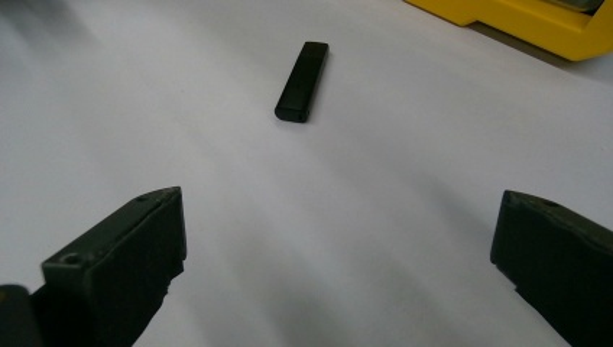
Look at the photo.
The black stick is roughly 17 mm across.
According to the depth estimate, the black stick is 185 mm from the camera.
